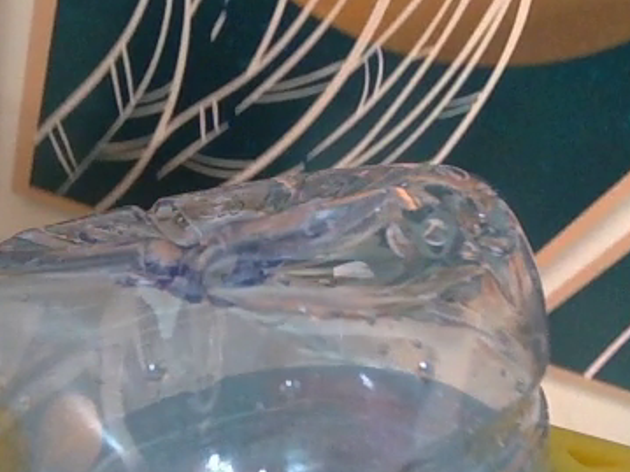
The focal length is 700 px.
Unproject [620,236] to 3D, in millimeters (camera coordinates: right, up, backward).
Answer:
(176, 1, -418)

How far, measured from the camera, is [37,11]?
0.331 metres

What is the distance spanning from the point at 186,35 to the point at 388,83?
0.339ft

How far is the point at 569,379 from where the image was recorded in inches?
21.34

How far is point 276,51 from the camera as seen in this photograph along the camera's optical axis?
33.9cm

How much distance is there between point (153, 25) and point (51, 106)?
9.0 cm

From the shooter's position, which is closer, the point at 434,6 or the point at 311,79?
the point at 434,6

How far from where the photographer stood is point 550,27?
317 mm

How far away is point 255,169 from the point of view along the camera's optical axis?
1.323 ft

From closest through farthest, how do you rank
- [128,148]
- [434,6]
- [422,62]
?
1. [434,6]
2. [422,62]
3. [128,148]

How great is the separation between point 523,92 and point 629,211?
108mm

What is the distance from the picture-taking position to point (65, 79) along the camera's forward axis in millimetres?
364

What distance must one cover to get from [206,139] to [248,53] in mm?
67

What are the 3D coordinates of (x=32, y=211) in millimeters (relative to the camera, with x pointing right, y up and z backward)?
(-191, 16, -454)

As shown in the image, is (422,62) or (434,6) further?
(422,62)

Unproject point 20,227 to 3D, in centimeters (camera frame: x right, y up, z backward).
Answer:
(-20.6, 0.6, -46.9)

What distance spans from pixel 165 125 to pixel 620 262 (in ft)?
0.930

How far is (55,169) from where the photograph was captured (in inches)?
16.54

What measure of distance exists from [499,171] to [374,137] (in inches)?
2.80

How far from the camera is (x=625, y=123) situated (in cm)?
35.5

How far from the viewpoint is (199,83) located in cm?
35.9

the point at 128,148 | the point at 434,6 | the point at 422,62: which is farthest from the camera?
the point at 128,148
